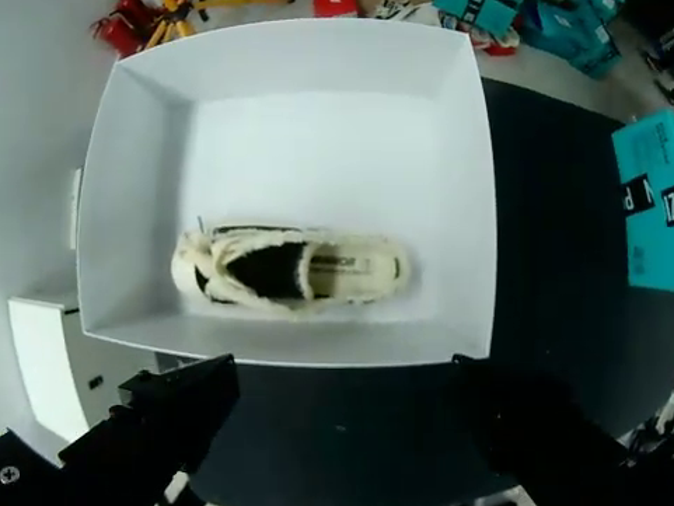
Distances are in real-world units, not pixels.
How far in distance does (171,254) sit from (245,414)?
234mm

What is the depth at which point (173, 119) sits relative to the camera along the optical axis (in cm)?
34.6

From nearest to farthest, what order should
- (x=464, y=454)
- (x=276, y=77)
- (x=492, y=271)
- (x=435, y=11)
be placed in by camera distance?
1. (x=492, y=271)
2. (x=276, y=77)
3. (x=464, y=454)
4. (x=435, y=11)

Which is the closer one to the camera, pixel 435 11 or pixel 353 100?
pixel 353 100

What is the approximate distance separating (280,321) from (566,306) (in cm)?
40.9

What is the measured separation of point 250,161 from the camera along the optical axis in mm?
345

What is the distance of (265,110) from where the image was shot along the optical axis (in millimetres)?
345

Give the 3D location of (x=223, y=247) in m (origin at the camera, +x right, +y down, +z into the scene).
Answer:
(-0.105, -0.005, 0.261)

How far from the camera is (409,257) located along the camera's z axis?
0.34m

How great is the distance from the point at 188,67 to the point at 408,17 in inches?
52.39

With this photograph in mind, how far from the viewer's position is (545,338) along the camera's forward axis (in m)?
0.34

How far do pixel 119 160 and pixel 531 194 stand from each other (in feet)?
1.72

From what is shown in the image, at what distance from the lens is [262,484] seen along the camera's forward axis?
13.51 inches

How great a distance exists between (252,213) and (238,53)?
0.19 metres

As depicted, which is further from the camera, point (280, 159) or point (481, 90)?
point (280, 159)

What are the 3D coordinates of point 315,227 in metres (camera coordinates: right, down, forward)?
(-0.024, -0.029, 0.344)

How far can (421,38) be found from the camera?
0.725 ft

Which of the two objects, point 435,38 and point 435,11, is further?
point 435,11

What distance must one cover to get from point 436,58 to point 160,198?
14.95 inches

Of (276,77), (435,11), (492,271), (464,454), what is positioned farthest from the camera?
(435,11)

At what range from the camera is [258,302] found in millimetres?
255

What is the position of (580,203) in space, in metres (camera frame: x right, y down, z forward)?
(0.378, -0.078, 0.341)

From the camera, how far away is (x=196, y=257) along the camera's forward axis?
0.27 m
